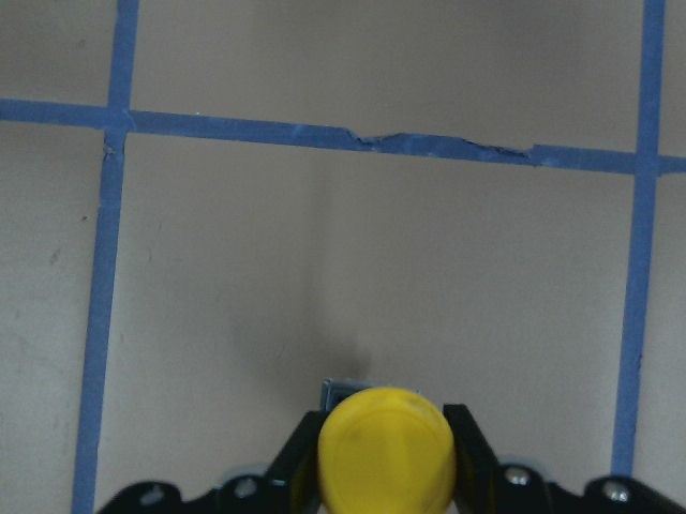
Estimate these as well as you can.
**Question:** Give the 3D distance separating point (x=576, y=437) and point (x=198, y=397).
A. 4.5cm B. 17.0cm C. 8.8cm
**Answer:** B.

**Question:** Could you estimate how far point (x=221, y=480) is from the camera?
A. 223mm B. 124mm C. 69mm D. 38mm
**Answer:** A.

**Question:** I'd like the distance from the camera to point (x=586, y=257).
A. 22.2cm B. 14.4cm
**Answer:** A.

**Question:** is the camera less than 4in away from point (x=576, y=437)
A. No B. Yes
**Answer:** A.

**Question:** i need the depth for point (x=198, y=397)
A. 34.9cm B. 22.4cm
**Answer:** B.

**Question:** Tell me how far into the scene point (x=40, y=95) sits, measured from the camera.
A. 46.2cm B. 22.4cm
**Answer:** B.

